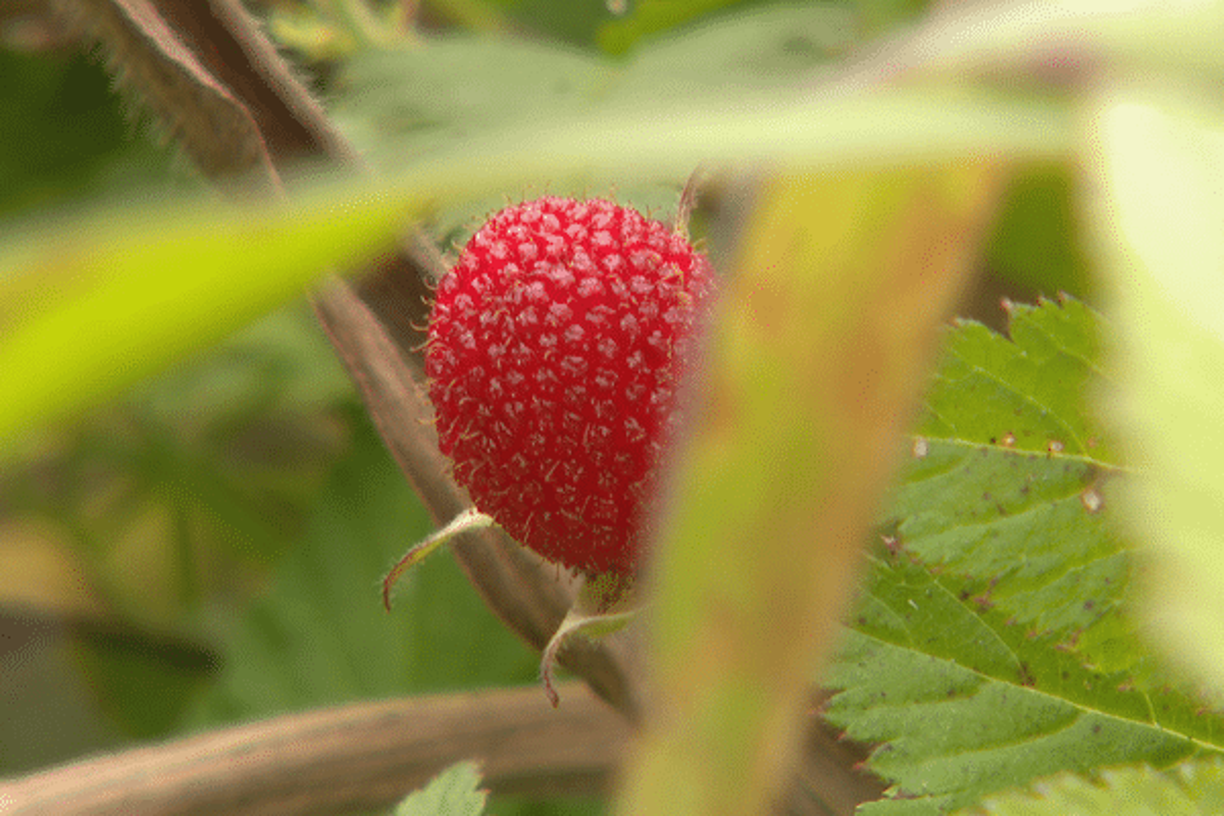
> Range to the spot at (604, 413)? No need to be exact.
11 centimetres
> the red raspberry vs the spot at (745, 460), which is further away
the red raspberry
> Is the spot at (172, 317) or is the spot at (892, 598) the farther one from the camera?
the spot at (892, 598)
